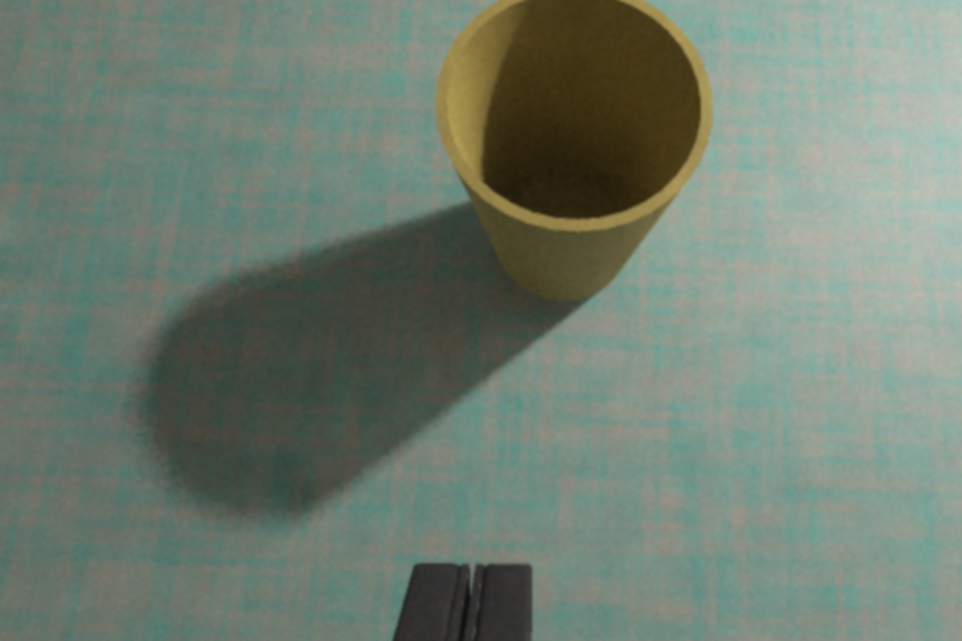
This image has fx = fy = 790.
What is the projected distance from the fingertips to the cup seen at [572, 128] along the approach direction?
17.7 cm
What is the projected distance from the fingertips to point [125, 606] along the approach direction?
12.1 cm
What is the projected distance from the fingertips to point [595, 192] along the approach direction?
19.8 cm
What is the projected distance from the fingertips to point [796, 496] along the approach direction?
14.3 cm
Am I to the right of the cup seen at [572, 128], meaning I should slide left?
no
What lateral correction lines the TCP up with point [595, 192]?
right by 2.7 cm
